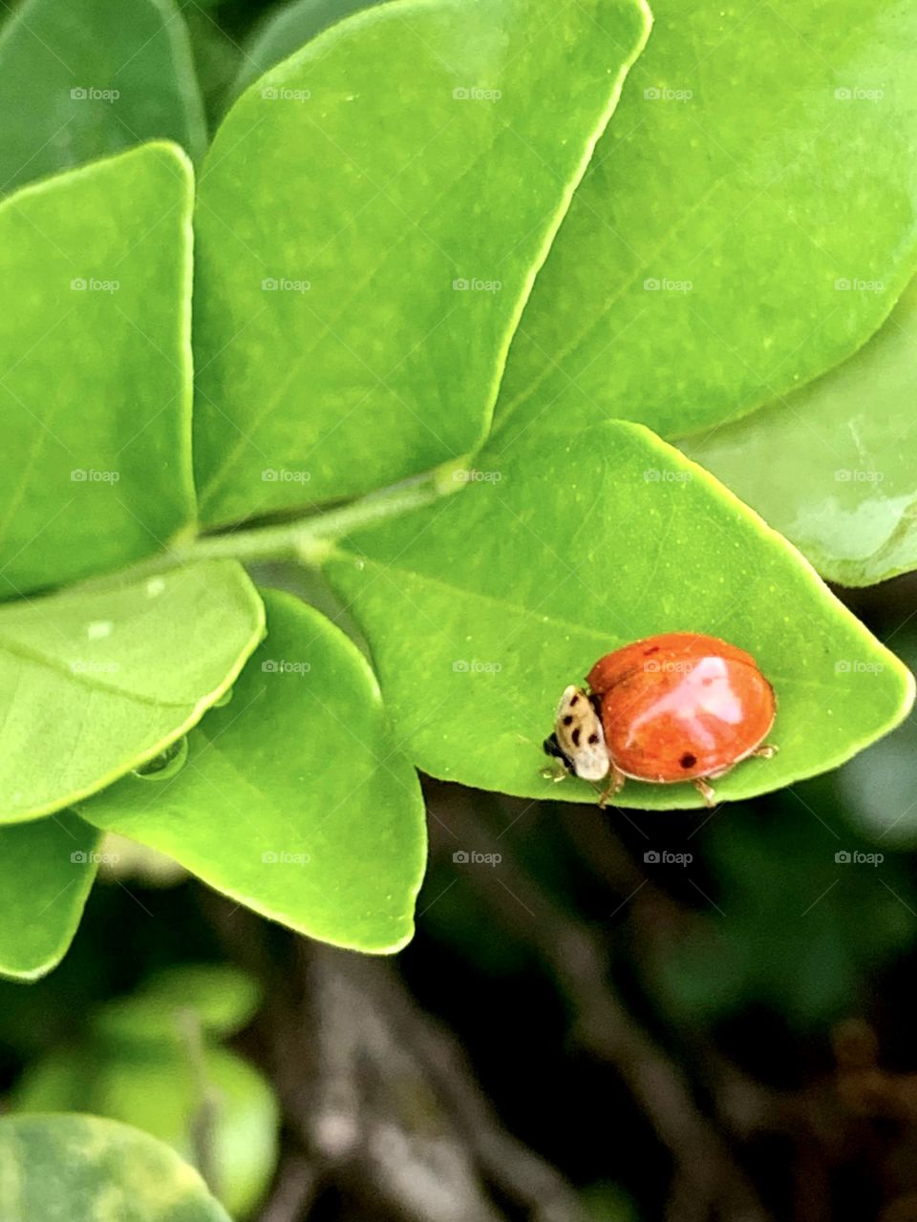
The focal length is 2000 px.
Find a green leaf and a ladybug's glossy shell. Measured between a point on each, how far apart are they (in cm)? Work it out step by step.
Green leaf: at (293, 793), depth ≈ 5.9 cm
Ladybug's glossy shell: at (681, 705), depth ≈ 6.9 cm
Offset across the image ≈ 1.3 cm
Depth offset = 6.9 − 5.9 = 1.0 cm
Straight-line distance = √(offset across the image² + depth offset²) = √(1.3² + 1.0²) = 1.6 cm
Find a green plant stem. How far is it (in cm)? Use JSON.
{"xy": [292, 537], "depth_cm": 6.3}
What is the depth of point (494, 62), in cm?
5.6
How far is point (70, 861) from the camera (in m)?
0.061
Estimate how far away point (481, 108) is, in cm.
5.6
